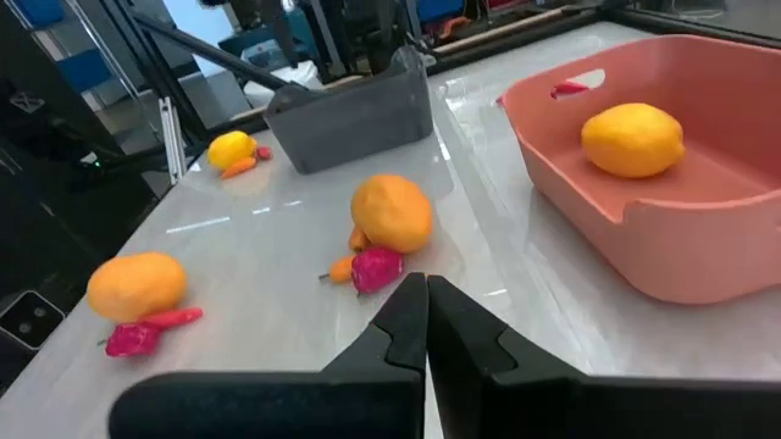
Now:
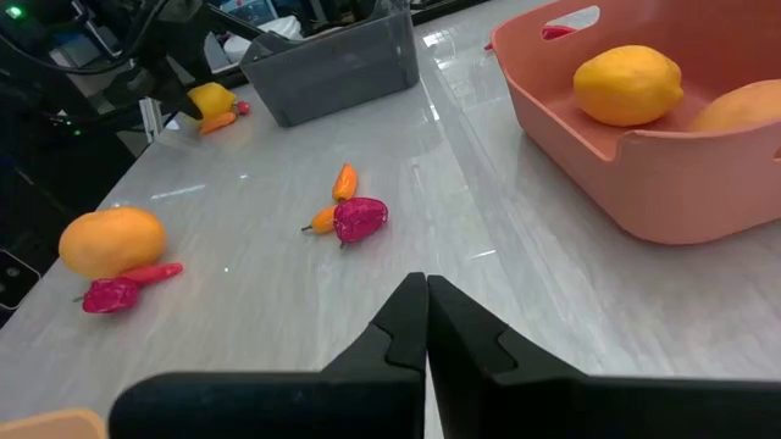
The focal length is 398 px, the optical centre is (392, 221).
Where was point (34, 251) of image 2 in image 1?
[60, 291]
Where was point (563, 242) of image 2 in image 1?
[575, 297]
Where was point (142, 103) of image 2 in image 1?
[167, 145]
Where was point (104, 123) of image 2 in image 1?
[130, 164]
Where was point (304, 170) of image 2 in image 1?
[321, 217]
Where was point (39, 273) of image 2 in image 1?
[64, 314]
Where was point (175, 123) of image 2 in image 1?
[197, 166]
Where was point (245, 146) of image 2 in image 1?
[265, 192]
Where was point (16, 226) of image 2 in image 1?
[46, 267]
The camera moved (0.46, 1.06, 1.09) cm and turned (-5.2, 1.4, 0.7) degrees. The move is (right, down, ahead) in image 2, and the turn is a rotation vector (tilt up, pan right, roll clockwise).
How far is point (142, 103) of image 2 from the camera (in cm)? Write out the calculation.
Match in image 1: (167, 145)
Lens distortion: small
With the camera's turn undone = (167, 145) rotated by (5.2, -1.4, -0.7) degrees = (148, 108)
Shift in x = 148 − 142 = 6 px, too small to triangulate
Estimated depth ≈ 61.2 cm
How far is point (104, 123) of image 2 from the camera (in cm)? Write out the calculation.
Match in image 1: (130, 164)
Lens distortion: small
With the camera's turn undone = (130, 164) rotated by (5.2, -1.4, -0.7) degrees = (110, 129)
Shift in x = 110 − 104 = 6 px, too small to triangulate
Estimated depth ≈ 69.8 cm
